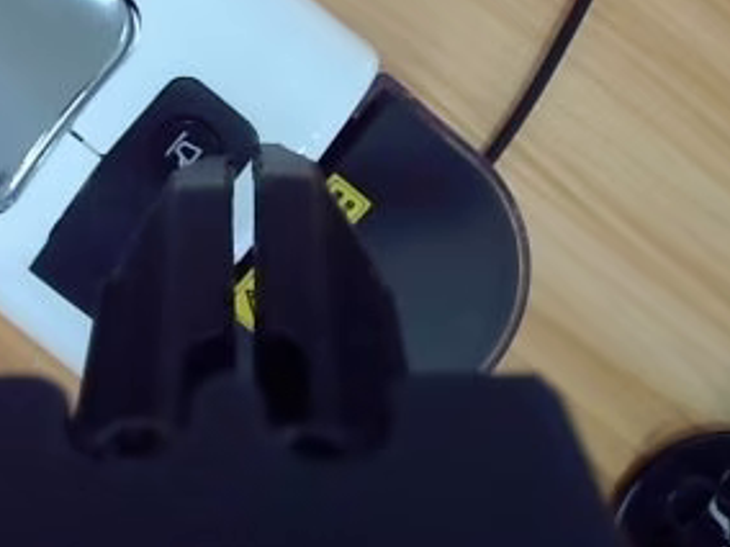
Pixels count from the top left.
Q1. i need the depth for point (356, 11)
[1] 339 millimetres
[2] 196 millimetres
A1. 1

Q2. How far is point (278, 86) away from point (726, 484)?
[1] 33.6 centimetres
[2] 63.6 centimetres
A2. 1

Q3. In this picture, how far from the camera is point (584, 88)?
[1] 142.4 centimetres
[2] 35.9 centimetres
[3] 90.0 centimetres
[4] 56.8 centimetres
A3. 2

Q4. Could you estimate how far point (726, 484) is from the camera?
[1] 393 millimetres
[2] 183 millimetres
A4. 1

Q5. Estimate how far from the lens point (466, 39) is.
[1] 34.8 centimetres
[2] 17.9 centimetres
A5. 1

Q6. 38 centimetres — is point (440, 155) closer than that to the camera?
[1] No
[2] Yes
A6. 2

